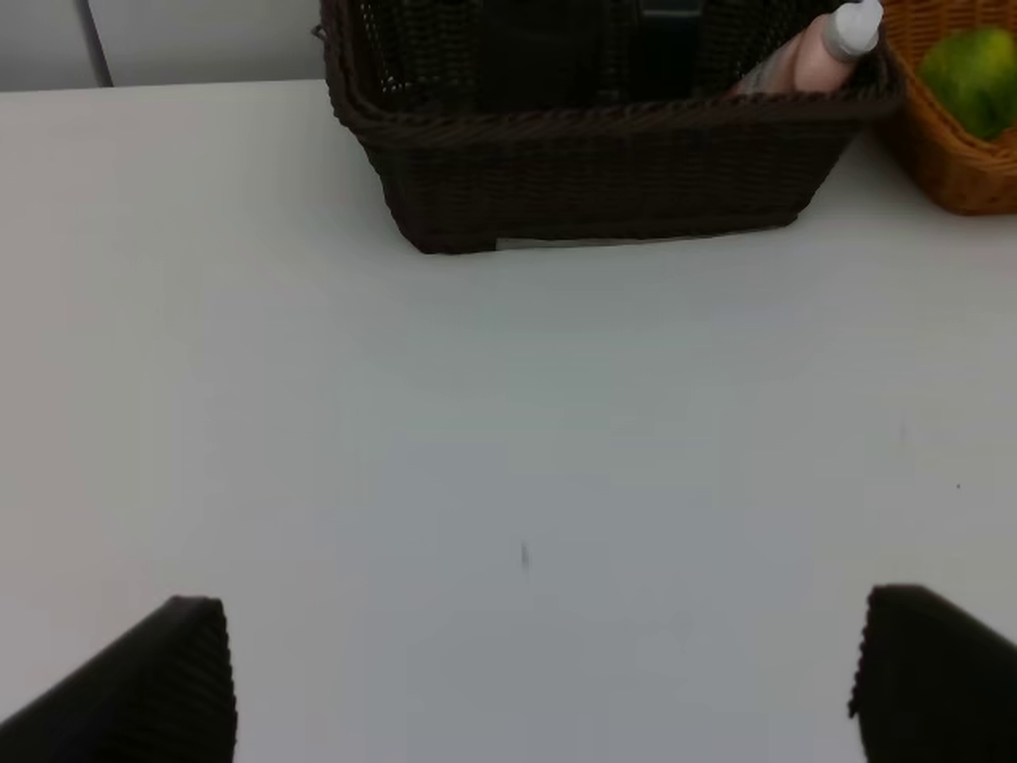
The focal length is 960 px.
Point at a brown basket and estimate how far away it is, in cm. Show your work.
Location: (604, 167)
Edges: (348, 126), (862, 126)
Apparent size = 862 − 348 = 514 px
True size ≈ 25.5 cm
Distance from the camera = focal length × true size / apparent size = 960 × 25.5 / 514 = 47.6 cm
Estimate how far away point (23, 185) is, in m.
0.556
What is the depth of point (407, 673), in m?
0.381
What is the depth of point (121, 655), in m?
0.102
